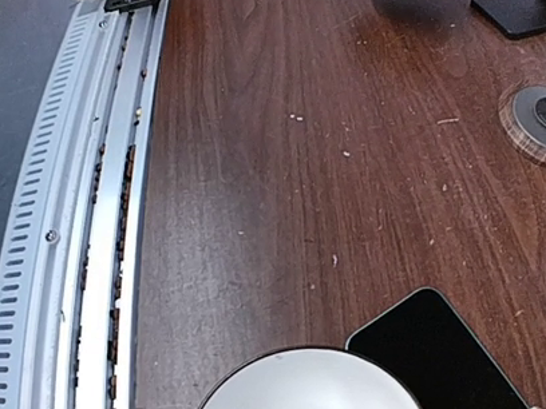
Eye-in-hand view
Input: How far away from the viewer does the spot at pixel column 523, row 270 sit?
Output: 10.6 inches
Input: How far does the phone at column 461, row 388 lie from the point of view of this shot?
Output: 9.1 inches
Input: how about the spot at pixel column 411, row 24, is it farther than 7 inches from the camera
Output: Yep
Input: Depth of the spot at pixel column 545, row 334 from the viewer?
Output: 9.6 inches
Input: Q: distance between the phone at column 461, row 388 and the spot at pixel column 446, row 361?
Output: 0.7 inches
Input: Can you measure the spot at pixel column 44, row 86 to the spot at pixel column 545, row 334?
Output: 19.8 inches
